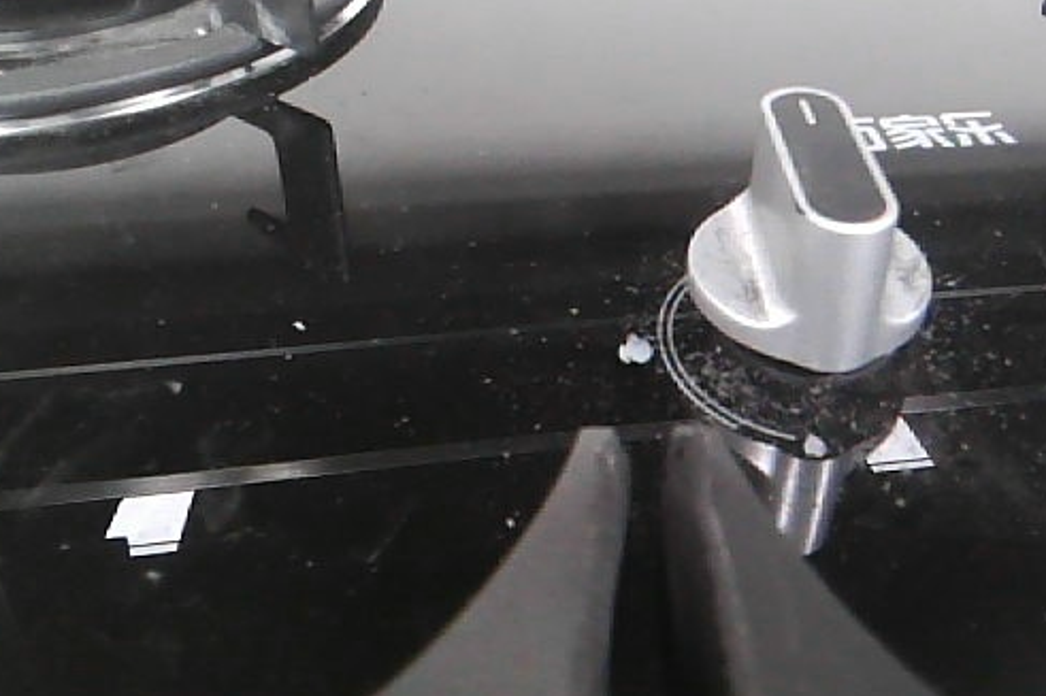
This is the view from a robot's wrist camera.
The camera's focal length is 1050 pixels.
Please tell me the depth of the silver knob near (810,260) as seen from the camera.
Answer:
16.0cm.
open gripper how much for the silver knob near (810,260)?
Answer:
3.8cm.
